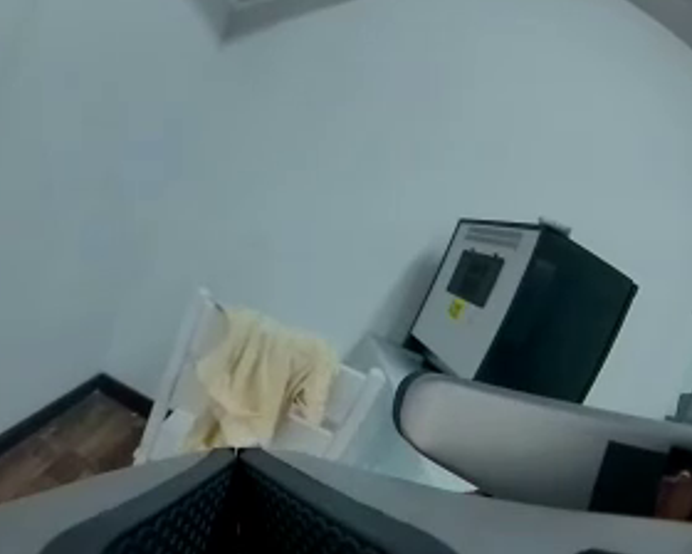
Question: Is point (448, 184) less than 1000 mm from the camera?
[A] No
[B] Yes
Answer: [A] No

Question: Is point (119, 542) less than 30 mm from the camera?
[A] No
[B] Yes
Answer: [A] No

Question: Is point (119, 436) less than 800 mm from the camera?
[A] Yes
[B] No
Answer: [B] No

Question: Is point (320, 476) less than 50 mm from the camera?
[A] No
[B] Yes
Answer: [A] No

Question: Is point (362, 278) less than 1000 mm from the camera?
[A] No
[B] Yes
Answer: [A] No

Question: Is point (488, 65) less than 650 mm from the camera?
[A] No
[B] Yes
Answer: [A] No

